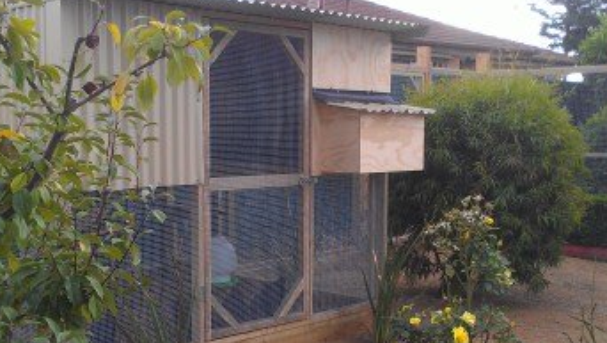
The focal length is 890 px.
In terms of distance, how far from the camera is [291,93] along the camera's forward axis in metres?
6.29

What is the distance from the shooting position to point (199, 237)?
222 inches

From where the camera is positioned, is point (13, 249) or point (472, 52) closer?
point (13, 249)

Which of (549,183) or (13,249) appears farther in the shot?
(549,183)

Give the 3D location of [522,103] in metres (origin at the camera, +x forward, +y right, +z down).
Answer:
(8.22, 2.01, -0.62)

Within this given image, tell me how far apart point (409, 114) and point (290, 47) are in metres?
1.04

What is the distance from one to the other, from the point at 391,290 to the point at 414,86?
4.01 metres

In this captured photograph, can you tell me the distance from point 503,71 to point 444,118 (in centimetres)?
237

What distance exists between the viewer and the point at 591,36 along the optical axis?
1514 centimetres

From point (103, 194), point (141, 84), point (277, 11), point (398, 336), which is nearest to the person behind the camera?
point (141, 84)

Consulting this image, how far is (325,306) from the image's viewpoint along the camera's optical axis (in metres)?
6.80

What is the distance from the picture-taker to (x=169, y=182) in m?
5.41

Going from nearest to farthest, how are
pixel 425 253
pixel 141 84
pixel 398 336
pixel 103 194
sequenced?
pixel 141 84, pixel 103 194, pixel 398 336, pixel 425 253

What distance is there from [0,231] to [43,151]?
378 mm

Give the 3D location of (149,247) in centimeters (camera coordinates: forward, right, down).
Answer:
(539, -93, 46)

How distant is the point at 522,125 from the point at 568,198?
0.83m

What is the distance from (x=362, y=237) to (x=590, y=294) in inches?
120

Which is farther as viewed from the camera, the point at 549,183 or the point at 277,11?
the point at 549,183

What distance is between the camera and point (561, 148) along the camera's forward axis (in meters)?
8.27

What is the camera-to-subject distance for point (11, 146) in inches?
83.8

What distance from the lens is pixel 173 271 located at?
5503mm

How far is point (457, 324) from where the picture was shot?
4485 millimetres

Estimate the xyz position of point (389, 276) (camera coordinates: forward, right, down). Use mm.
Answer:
(6749, 656, 798)
